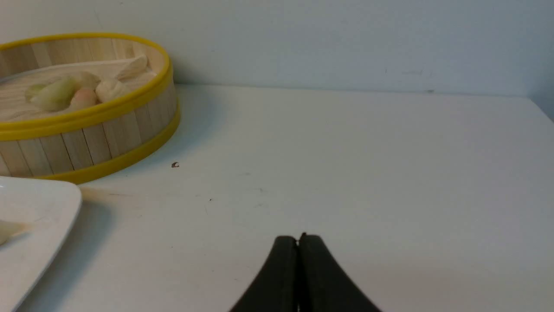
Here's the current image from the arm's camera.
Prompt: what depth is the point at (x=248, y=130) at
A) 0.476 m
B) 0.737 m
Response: A

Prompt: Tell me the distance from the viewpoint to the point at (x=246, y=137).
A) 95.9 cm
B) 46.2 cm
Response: B

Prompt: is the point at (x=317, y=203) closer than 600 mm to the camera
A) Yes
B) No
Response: A

